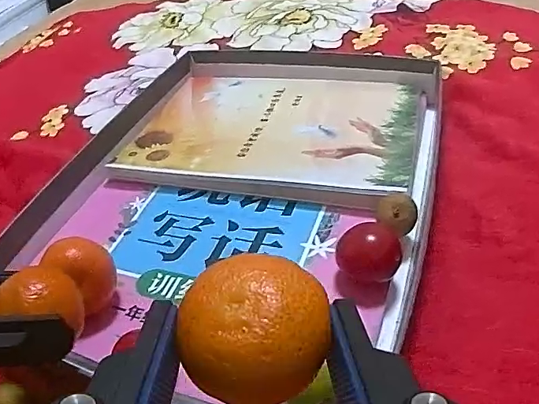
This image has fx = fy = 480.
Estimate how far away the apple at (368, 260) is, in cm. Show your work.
Real size ≈ 2.9 cm
Edges: (368, 221), (368, 282)
Apparent size = 282 − 221 = 61 px
Depth = focal length × real size ÷ apparent size = 480 × 2.9 ÷ 61 = 22.8 cm
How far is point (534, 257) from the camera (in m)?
0.220
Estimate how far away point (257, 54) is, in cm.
41.0
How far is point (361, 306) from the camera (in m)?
0.224
